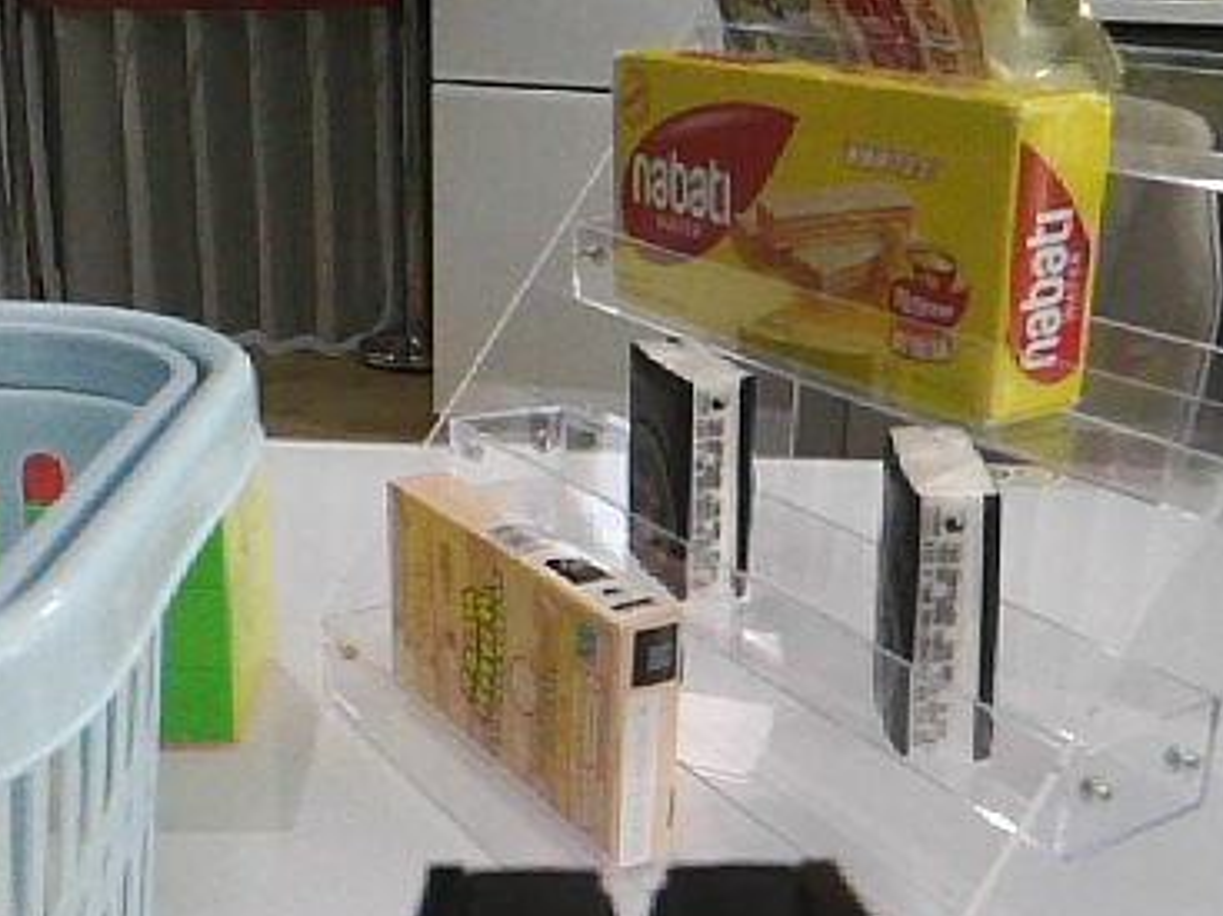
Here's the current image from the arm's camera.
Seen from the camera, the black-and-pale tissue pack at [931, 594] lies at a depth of 0.409 m.
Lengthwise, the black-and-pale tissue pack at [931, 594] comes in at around 0.082 m.
